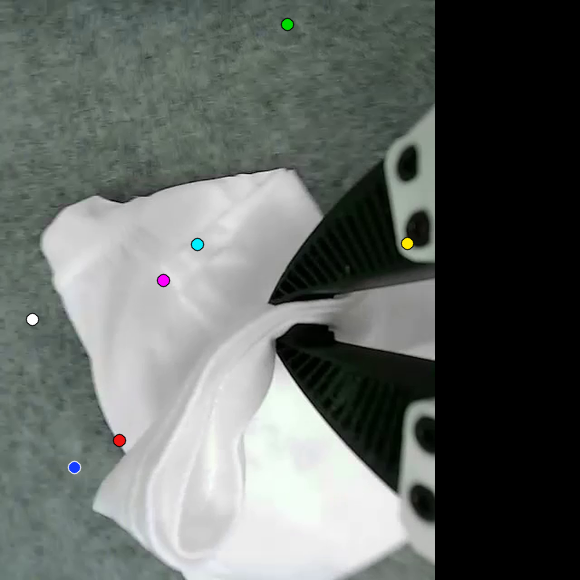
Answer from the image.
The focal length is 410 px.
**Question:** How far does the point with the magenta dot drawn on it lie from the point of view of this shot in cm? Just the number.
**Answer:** 19.7

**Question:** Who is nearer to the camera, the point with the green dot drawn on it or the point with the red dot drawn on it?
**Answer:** point with the red dot drawn on it

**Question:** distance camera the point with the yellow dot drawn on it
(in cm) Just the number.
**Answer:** 7.3

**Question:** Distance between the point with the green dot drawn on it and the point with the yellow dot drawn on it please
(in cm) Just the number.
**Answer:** 21.0

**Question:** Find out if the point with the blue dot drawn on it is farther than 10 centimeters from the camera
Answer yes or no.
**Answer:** yes

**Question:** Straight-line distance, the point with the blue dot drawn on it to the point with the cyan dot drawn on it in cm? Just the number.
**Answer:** 12.4

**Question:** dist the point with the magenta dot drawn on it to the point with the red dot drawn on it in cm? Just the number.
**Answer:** 7.9

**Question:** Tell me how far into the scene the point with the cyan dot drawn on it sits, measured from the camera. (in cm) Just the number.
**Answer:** 19.8

